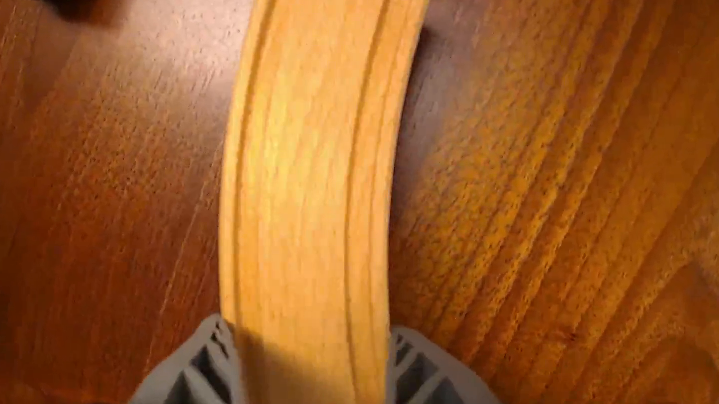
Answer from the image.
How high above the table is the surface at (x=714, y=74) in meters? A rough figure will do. roughly 0.00 m
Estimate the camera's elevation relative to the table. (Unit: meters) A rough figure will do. roughly 0.16 m
